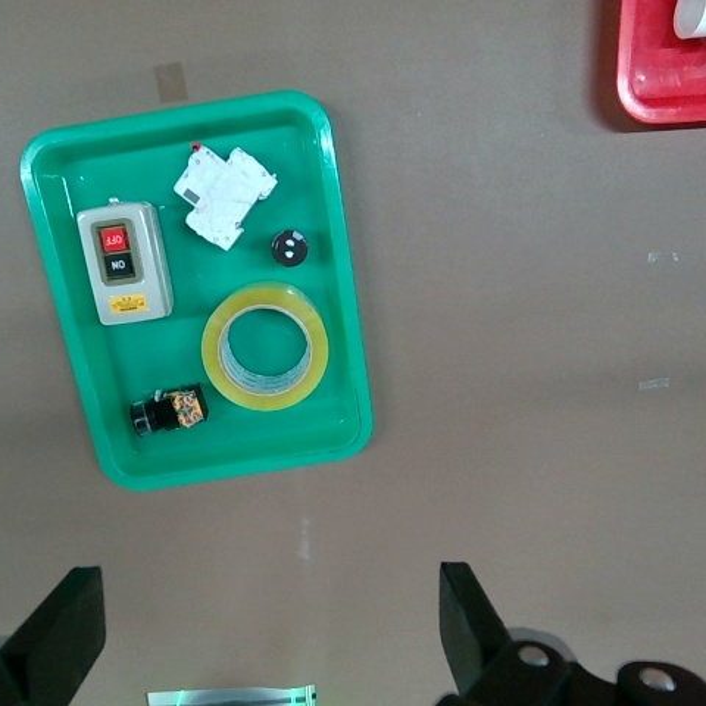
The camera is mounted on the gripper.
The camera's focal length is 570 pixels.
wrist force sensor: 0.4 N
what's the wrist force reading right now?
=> 0.4 N
With 520 millimetres more along my pointing direction, would I still be short of the green tray at (278, 146)?
=> No.
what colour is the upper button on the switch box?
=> Red
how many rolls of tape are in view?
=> There is one roll of tape.
Seen from my wrist camera, is the green tray at (278, 146) above or below my line, and how far (millimeters)? Count up as positive.
=> 219
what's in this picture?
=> A top-down view of a tray holding a roll of tape, a push-button switch box and a few small parts on a plain surface, with part of another tray in the corner and dark gripper fingers at the bottom.
